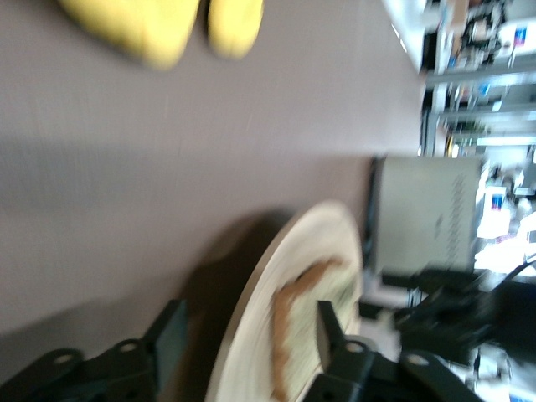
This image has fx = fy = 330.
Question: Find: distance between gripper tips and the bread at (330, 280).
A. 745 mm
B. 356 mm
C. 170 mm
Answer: C. 170 mm

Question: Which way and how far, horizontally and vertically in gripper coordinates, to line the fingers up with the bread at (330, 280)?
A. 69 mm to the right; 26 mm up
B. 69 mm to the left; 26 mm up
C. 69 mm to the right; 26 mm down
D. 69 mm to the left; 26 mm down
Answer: C. 69 mm to the right; 26 mm down

